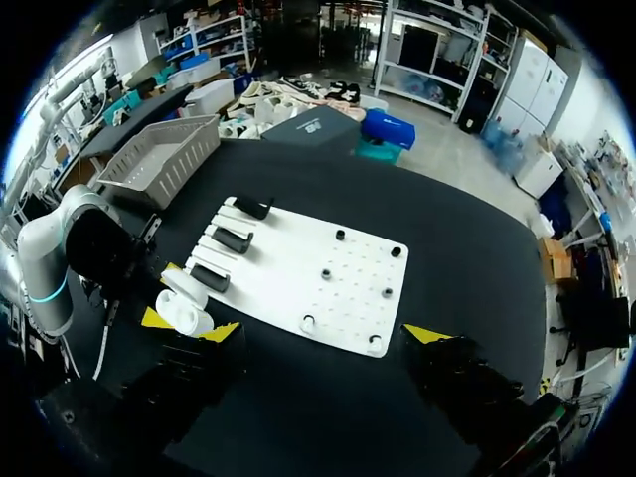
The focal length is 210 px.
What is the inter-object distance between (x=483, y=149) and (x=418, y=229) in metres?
2.740

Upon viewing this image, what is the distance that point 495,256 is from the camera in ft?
0.948

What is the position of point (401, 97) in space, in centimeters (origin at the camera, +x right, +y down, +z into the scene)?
(117.5, -224.6, 233.7)

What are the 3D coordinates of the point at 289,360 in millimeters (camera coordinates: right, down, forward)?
(-39, 130, 221)

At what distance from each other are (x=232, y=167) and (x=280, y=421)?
438 mm

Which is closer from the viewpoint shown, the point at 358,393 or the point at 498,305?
the point at 358,393

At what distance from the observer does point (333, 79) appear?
100.12 inches

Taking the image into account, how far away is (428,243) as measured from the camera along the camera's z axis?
0.297 m

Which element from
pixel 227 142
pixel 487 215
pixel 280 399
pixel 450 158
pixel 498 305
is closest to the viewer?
pixel 280 399

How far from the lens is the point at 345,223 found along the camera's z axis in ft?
1.019

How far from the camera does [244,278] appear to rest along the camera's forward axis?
10.16 inches

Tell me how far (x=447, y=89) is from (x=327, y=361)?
3.249 meters

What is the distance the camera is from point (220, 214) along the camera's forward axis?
0.308 m

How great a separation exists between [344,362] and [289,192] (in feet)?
0.883

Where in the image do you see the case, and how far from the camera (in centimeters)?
[186,309], 12.9 centimeters

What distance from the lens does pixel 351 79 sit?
101.59 inches

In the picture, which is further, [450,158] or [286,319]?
[450,158]

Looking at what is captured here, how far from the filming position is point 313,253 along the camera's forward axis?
0.906 feet
